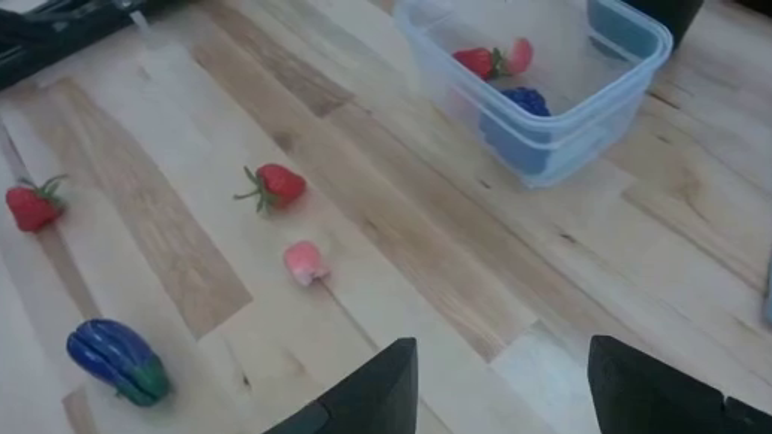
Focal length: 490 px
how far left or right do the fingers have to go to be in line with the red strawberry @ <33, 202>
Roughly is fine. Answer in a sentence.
I need to move sideways to line up with the red strawberry @ <33, 202>, and the move is 0.34 m to the left.
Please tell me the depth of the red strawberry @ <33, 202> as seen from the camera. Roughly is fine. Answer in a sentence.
The z-distance from the camera to the red strawberry @ <33, 202> is 0.37 m.
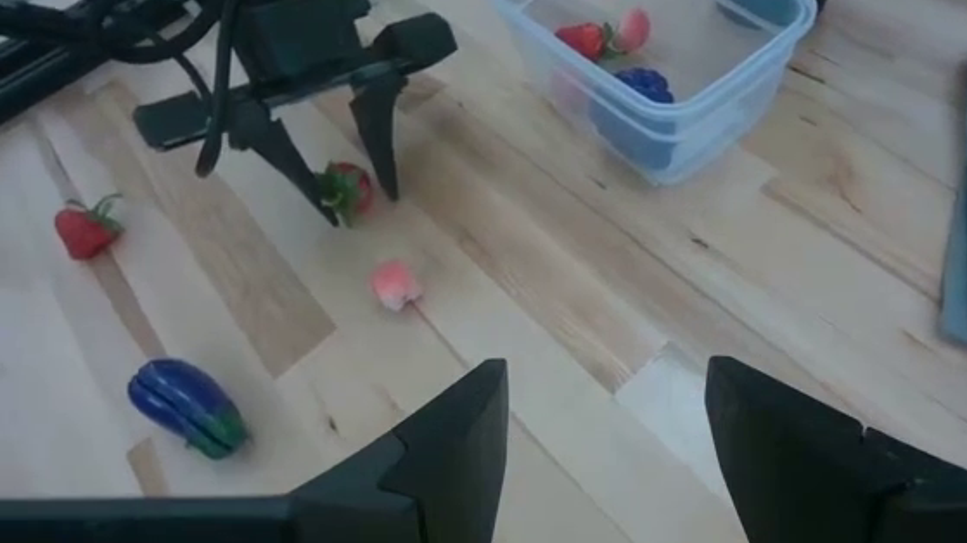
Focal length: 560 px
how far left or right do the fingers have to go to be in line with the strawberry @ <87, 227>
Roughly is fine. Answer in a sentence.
I need to move sideways to line up with the strawberry @ <87, 227>, and the move is 0.33 m to the left.
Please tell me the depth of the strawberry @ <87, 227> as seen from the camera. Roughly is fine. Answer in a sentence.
The z-distance from the camera to the strawberry @ <87, 227> is 0.38 m.
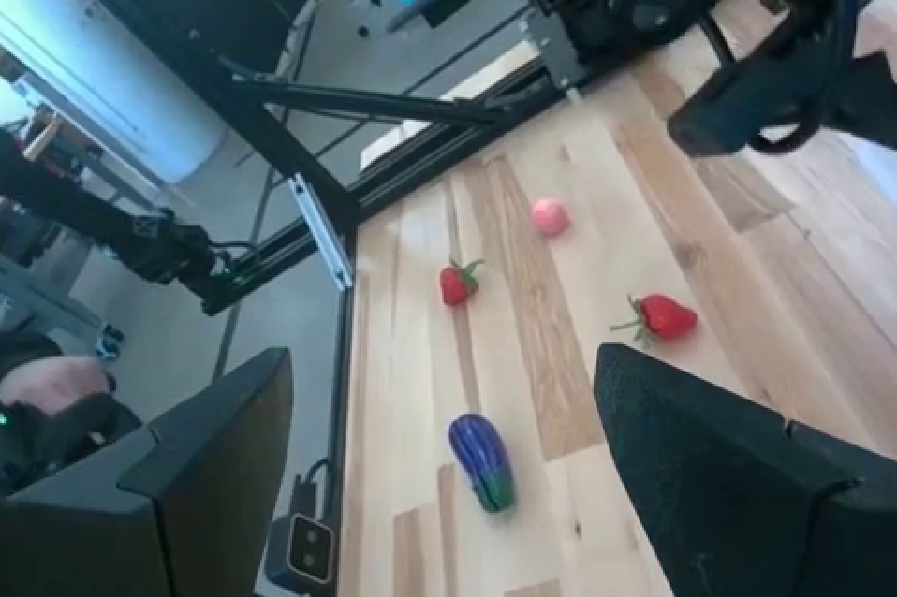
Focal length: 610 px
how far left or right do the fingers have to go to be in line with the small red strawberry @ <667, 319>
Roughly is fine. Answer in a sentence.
I need to move sideways to line up with the small red strawberry @ <667, 319>, and the move is 0.17 m to the right.
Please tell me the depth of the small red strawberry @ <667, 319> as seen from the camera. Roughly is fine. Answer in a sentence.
The z-distance from the camera to the small red strawberry @ <667, 319> is 0.40 m.
